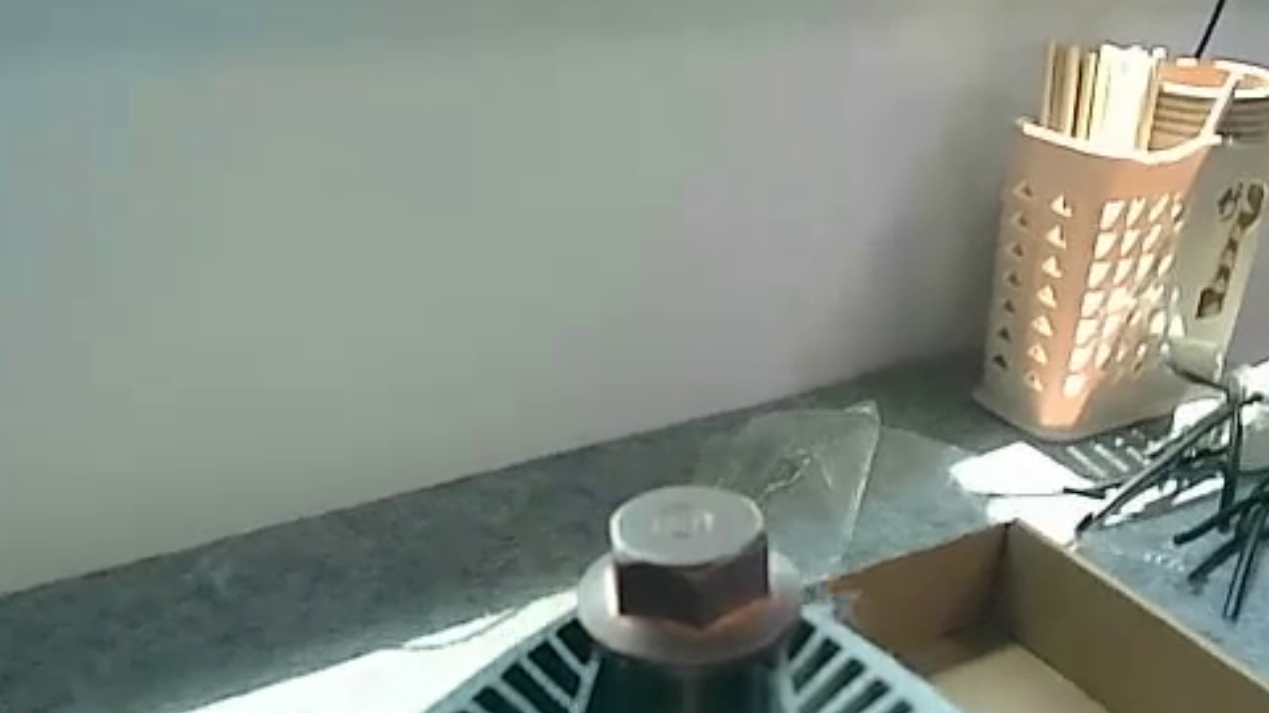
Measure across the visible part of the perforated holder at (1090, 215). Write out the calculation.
Real size ~ 9.3 cm
Opposite edges: (996, 268), (1174, 292)
Size in pixels = sqrt((1174 - 996)**2 + (292 - 268)**2) = 180 px
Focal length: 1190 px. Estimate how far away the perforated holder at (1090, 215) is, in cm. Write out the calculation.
Distance = focal length * real size / size in pixels = 1190 * 9.3 / 180 = 61.5 cm
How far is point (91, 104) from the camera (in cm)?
41.3
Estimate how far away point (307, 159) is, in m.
0.462
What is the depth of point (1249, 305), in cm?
82.3
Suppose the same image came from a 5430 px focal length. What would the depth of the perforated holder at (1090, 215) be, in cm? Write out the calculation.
Distance = focal length * real size / size in pixels = 5430 * 9.3 / 180 = 280.6 cm
